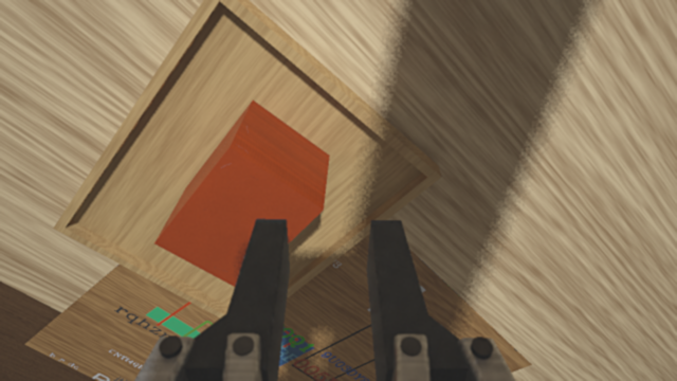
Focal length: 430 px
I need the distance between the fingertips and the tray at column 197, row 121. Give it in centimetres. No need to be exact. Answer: That's about 13 cm.
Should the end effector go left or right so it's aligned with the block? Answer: Left for the block.
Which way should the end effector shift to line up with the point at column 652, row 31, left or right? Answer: For the point at column 652, row 31, it's right.
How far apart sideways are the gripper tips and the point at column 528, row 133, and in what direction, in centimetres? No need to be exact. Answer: Roughly 10 cm right.
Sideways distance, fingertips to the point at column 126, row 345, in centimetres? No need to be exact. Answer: My estimate is 17 cm left.
